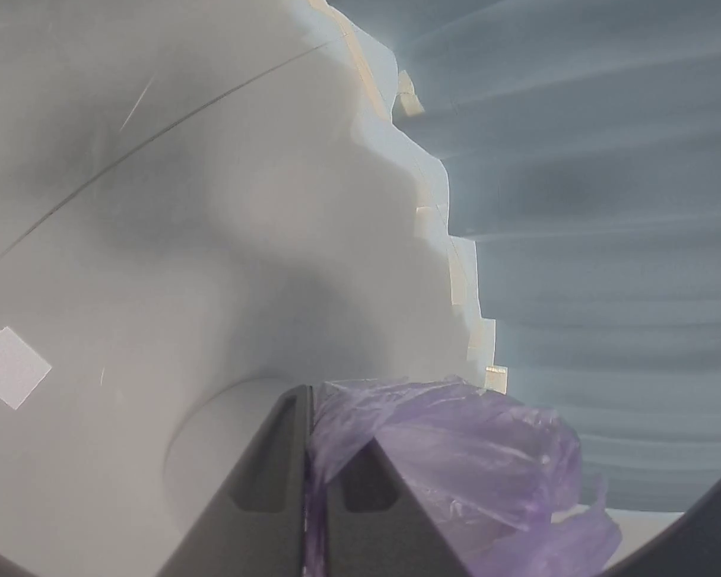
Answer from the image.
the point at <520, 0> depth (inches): 10
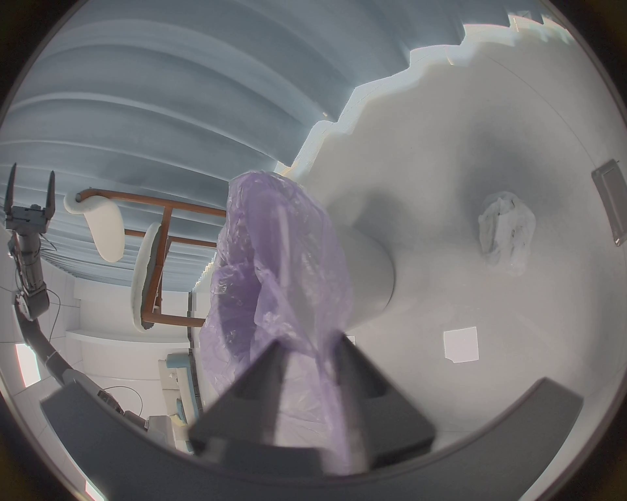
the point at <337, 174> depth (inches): 16
